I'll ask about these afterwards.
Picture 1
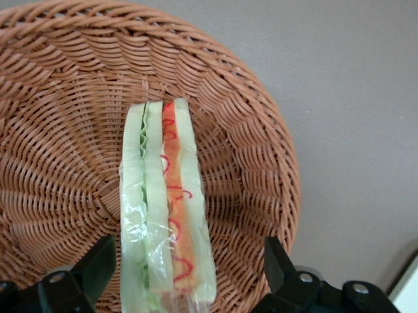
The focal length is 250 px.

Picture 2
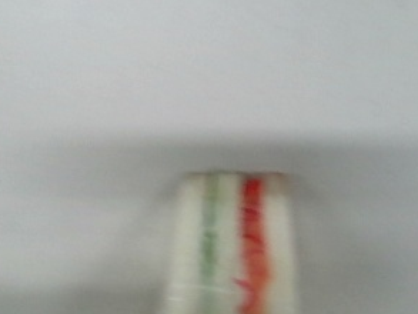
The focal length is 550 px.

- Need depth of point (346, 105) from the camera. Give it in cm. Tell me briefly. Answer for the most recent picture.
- Maybe 26.6 cm.
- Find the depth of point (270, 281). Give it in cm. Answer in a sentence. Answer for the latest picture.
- The camera is 21.7 cm from point (270, 281).
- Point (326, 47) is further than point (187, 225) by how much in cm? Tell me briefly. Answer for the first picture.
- Something like 7.8 cm.
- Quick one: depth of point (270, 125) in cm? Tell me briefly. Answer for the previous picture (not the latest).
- Close to 18.0 cm.
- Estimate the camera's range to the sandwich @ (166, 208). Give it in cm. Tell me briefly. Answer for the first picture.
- About 14.6 cm from the camera.
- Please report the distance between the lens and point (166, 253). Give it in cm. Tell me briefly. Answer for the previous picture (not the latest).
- Approximately 13.3 cm.
